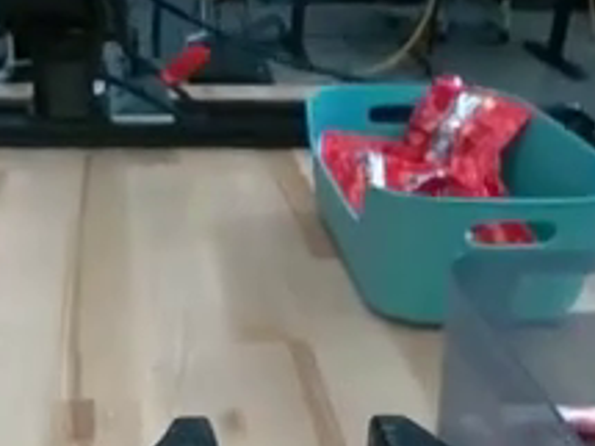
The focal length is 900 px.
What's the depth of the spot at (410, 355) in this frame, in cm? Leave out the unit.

46.2

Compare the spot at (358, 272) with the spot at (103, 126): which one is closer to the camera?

spot at (358, 272)

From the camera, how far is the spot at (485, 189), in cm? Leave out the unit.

56.4

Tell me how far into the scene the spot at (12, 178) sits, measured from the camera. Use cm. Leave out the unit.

65.3

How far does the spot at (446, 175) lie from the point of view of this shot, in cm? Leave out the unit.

54.2

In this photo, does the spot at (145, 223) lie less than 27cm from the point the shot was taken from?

No

